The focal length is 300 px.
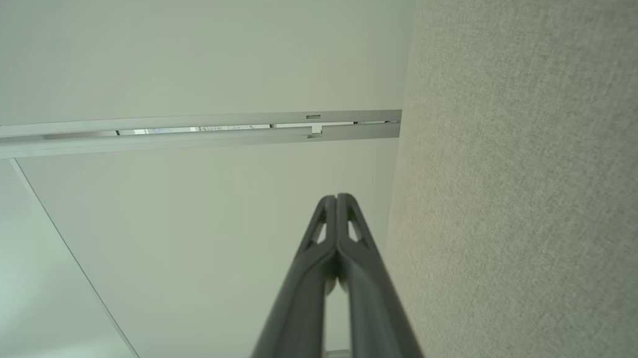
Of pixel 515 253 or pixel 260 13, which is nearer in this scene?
pixel 515 253

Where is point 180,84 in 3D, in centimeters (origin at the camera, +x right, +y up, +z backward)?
(-31.0, 21.3, -69.0)

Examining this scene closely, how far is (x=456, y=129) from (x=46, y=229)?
1.085 metres

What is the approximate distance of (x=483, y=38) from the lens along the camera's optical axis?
205mm

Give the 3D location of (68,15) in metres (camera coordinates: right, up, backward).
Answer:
(-0.511, 0.335, -0.611)

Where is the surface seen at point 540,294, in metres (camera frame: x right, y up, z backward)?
(0.124, -0.065, -0.164)

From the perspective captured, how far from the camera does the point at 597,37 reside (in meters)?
0.123

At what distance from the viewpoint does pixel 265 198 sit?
84.8cm

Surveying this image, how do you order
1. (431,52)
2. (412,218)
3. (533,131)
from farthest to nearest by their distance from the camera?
(412,218) > (431,52) > (533,131)

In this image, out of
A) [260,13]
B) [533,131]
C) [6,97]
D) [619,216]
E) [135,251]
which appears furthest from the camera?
[135,251]

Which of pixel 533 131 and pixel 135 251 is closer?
pixel 533 131

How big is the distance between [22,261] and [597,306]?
1.291 m

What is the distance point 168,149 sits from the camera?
2.510 feet

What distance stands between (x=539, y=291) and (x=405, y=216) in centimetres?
23.3

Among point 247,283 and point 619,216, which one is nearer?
point 619,216

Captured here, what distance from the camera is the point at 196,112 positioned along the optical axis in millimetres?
725

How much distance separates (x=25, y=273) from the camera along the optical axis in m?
0.926

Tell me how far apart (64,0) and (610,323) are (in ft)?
2.950

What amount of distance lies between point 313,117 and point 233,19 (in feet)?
0.877

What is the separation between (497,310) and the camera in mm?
201

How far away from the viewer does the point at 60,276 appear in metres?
0.940

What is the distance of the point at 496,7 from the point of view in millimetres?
190

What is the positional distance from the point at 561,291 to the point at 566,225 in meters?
0.036
